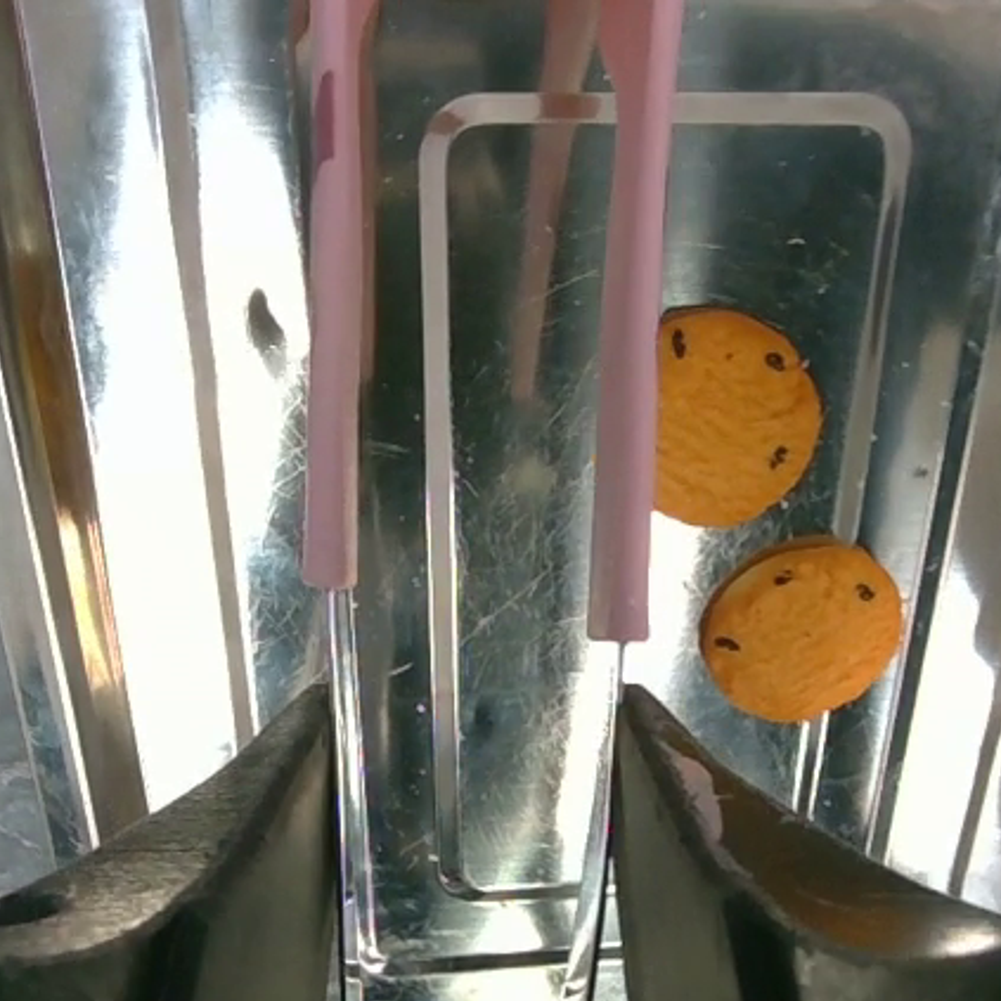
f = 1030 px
To set a cup down right next to the round orange cookie @ <803, 625>, which side of the image should it go on, right or left?
[A] right [B] left
[A] right
Compared with panning right, does panning the camera left carry more or less chance of the round orange cookie @ <803, 625> blocking the middle of the view?
[A] more [B] less
[B] less
